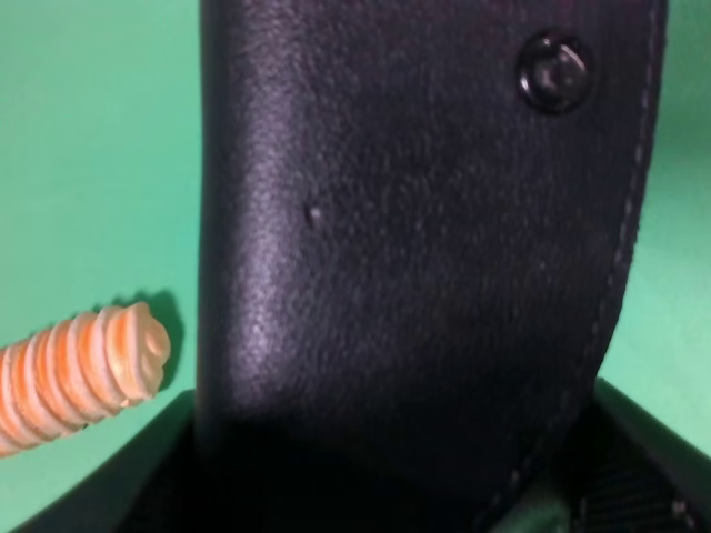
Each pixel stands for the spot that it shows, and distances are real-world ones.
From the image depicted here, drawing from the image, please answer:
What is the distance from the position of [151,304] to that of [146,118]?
0.119 meters

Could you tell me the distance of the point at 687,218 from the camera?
0.993 feet

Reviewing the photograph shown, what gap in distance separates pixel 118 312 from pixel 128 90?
0.150 m

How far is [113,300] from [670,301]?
307 mm

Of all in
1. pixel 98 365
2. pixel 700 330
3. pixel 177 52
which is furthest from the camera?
pixel 177 52

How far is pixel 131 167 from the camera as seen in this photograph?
0.426m

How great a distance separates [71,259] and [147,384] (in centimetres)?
11.3

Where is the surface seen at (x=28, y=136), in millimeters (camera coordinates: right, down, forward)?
(-221, -87, 463)

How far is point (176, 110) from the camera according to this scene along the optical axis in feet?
1.382

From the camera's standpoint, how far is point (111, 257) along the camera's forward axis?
1.378 ft

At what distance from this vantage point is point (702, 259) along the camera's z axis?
29.7 cm

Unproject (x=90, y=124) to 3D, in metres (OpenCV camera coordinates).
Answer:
(-0.172, -0.090, 0.444)

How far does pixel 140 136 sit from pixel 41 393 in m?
0.165

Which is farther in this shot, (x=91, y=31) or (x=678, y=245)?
(x=91, y=31)

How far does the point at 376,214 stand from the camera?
76 mm

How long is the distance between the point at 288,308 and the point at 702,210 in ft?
0.910

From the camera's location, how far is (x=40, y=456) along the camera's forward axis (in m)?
0.419

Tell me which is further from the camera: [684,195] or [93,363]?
[93,363]

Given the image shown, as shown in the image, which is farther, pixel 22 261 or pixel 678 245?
pixel 22 261

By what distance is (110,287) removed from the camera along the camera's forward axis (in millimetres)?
416

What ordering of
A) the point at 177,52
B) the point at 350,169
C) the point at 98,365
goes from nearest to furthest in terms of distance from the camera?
the point at 350,169 → the point at 98,365 → the point at 177,52

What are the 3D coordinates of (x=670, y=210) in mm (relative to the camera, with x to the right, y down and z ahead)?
(142, -24, 306)

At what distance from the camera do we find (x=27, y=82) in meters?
0.468
